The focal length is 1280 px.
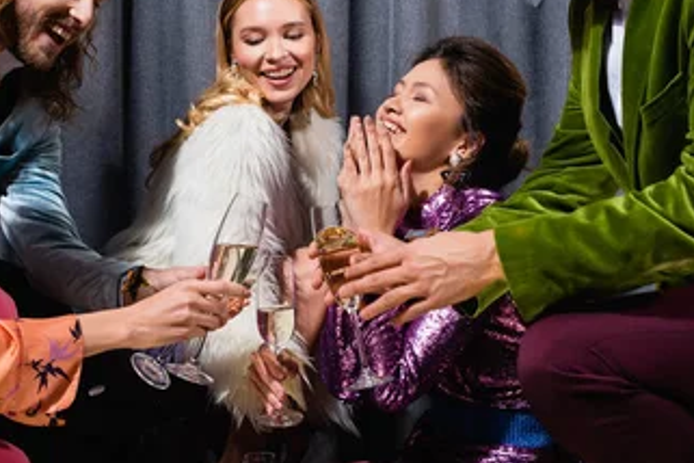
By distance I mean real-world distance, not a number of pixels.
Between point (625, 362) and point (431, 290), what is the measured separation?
0.89 ft

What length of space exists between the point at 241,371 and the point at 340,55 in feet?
2.80

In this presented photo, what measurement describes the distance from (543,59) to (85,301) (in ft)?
3.63

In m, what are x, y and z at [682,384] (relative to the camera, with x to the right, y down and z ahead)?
(0.44, 0.20, 1.71)

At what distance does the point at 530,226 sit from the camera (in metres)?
1.71

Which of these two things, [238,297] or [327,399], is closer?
[238,297]

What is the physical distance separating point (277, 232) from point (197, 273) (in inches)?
17.8

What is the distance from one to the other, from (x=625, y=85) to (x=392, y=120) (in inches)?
25.7

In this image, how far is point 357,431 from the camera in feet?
8.50

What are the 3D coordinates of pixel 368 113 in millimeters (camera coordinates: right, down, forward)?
(49, -267, 2890)

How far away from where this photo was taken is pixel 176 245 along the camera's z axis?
2.47m

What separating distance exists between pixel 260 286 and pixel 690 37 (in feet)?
2.49

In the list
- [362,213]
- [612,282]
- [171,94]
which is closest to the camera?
[612,282]

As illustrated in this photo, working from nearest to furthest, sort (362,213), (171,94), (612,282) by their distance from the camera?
(612,282) → (362,213) → (171,94)

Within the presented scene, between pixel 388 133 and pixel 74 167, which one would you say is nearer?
pixel 388 133

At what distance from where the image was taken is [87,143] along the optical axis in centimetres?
297

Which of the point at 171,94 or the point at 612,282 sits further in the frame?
the point at 171,94

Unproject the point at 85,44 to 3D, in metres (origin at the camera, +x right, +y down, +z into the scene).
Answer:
(-0.55, -0.39, 2.66)

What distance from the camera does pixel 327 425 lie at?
2566 mm

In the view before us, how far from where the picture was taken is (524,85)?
2480 mm

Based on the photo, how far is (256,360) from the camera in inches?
91.7

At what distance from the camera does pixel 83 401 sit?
8.32ft

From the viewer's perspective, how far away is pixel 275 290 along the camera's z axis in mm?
2278
